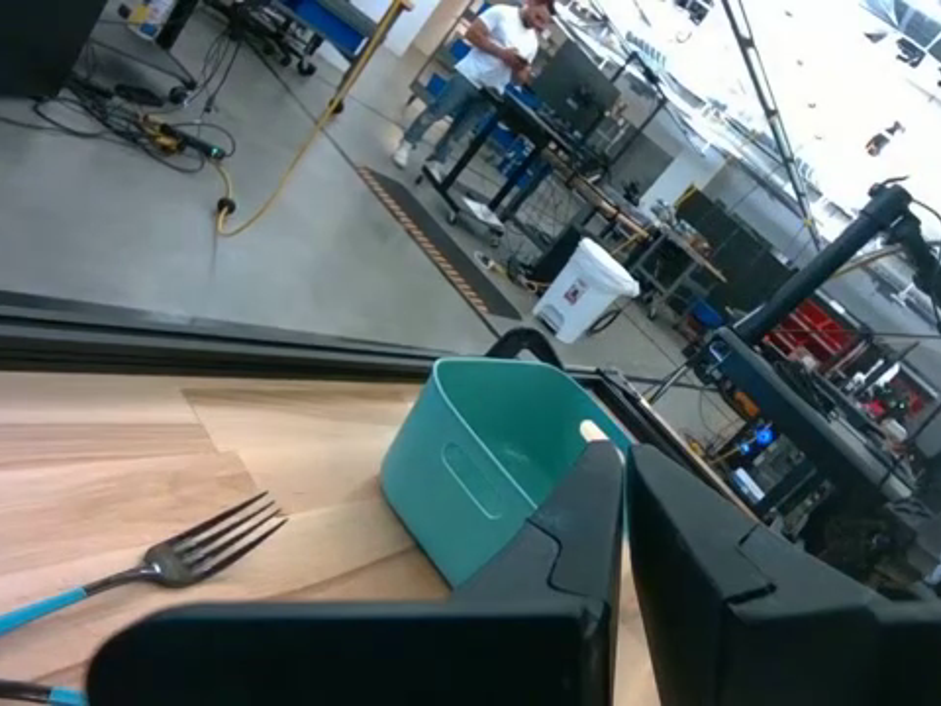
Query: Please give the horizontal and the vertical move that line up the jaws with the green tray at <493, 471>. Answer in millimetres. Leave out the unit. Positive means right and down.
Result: (-48, 109)
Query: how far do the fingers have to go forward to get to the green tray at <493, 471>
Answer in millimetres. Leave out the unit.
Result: 189
